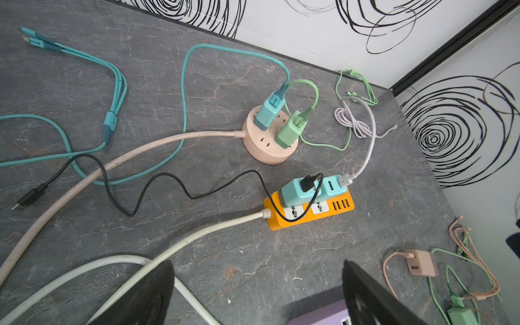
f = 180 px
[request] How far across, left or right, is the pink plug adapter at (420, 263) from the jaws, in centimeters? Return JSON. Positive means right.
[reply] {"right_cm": 30}
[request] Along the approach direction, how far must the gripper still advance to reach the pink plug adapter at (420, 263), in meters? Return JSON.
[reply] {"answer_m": 0.16}
